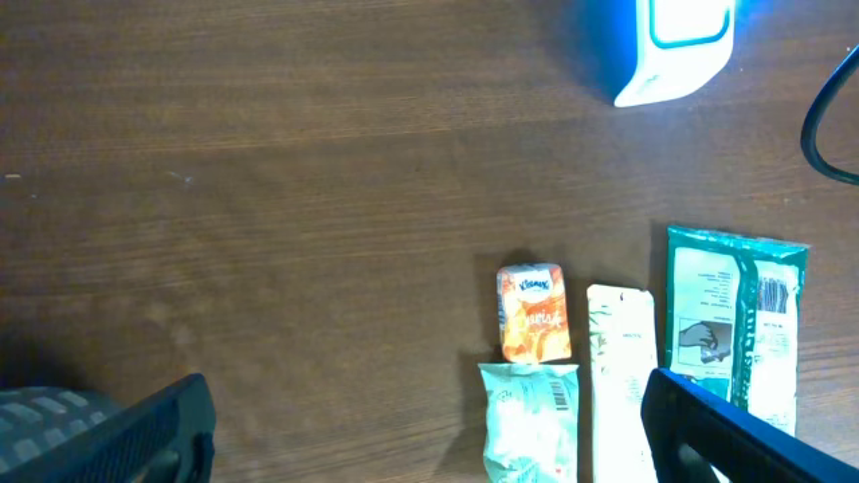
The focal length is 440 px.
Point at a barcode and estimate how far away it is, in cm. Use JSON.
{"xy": [771, 287], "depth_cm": 39.3}
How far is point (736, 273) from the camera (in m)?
0.39
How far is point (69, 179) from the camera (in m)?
0.34
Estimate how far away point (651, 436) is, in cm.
9.2
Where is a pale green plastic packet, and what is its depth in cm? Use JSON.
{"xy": [532, 391], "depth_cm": 34.4}
